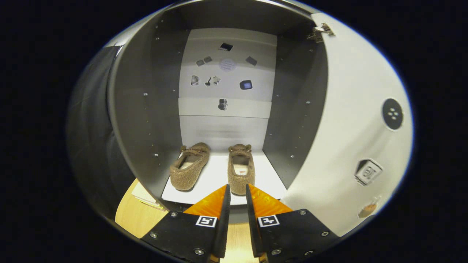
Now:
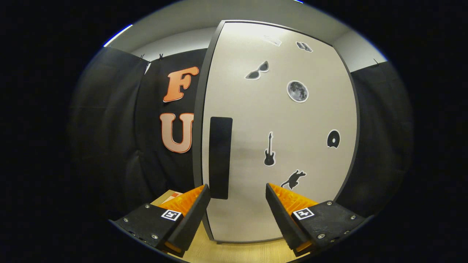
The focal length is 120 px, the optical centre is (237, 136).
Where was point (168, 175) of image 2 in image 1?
hidden
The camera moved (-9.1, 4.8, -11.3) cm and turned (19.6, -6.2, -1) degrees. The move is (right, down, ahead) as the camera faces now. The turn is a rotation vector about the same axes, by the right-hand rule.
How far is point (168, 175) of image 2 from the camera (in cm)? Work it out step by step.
In image 1: hidden, so can't triangulate
Estimated depth ≈ 74.9 cm
